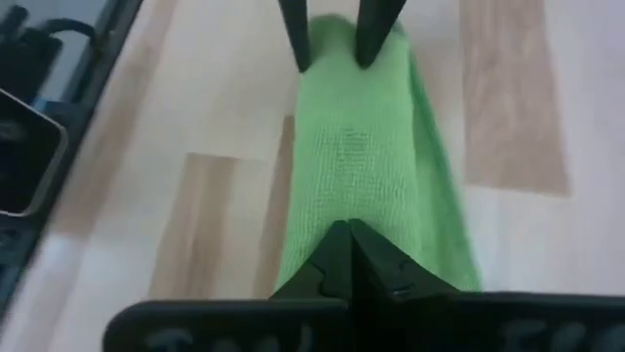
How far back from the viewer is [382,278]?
0.066 meters

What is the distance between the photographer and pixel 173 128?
0.159 meters

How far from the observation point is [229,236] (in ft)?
0.456

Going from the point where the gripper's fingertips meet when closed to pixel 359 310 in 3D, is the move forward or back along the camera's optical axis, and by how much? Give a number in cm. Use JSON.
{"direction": "back", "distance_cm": 2.5}

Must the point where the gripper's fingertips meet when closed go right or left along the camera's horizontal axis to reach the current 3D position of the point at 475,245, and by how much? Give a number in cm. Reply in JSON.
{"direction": "right", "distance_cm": 6.0}

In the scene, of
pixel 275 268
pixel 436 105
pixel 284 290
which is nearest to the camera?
pixel 284 290

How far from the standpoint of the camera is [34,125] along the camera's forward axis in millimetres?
130

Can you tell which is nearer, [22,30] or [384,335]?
[384,335]

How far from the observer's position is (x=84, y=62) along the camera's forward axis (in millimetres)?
171

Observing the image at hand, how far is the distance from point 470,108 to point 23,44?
20.8cm

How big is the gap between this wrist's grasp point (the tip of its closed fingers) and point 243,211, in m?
0.054

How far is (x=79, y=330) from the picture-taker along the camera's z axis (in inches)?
4.94

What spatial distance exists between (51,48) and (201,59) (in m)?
0.067

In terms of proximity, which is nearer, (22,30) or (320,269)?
(320,269)

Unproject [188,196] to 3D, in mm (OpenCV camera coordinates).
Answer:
(-57, 8, 146)

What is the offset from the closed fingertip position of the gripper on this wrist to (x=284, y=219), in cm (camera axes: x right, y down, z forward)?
(-2.3, 0.0, 3.2)

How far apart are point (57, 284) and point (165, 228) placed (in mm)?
48

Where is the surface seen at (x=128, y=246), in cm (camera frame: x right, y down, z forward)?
(-8.0, 3.0, 13.8)

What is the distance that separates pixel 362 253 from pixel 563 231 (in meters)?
0.115

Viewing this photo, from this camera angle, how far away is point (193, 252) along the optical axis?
0.136 meters

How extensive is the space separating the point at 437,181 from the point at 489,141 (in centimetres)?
3.7

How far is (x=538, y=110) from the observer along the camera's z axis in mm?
162

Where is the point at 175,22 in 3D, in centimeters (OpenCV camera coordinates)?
(-8.1, -9.0, 18.4)

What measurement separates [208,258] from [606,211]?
179mm

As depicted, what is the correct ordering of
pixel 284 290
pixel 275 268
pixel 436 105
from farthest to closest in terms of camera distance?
pixel 436 105 > pixel 275 268 > pixel 284 290

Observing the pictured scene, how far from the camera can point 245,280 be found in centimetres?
13.2
